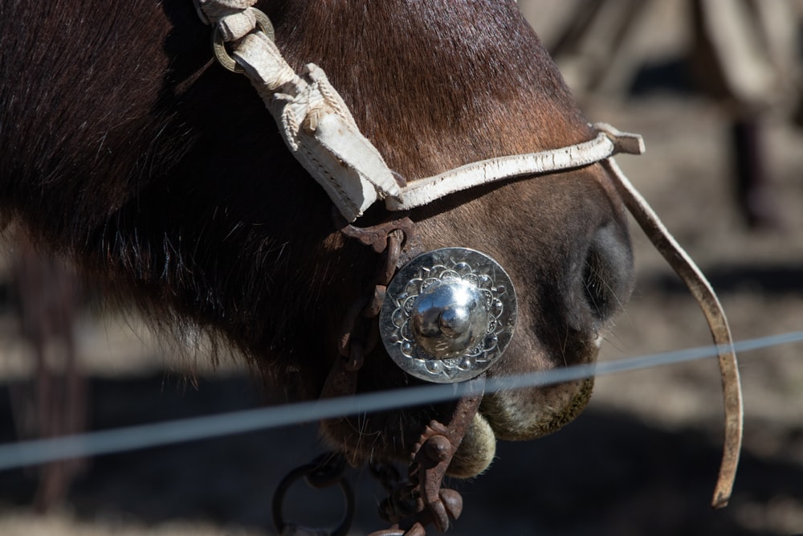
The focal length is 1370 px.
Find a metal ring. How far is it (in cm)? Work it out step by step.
Position in the image: (222, 43)
Endpoints: (215, 57), (270, 19)
Apparent span = √((270 - 215)² + (57 - 19)²) = 67 px
Physical span ≈ 3.6 cm
Depth = focal length × physical span / apparent span = 1370 × 3.6 / 67 = 73.6 cm
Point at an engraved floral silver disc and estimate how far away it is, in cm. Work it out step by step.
Position in the image: (448, 315)
Endpoints: (395, 362), (501, 267)
Apparent span = √((501 - 395)² + (362 - 267)²) = 142 px
Physical span ≈ 7.9 cm
Depth = focal length × physical span / apparent span = 1370 × 7.9 / 142 = 76.2 cm
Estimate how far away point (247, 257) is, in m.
0.794
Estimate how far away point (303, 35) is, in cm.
76.0
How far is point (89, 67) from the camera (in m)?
0.781
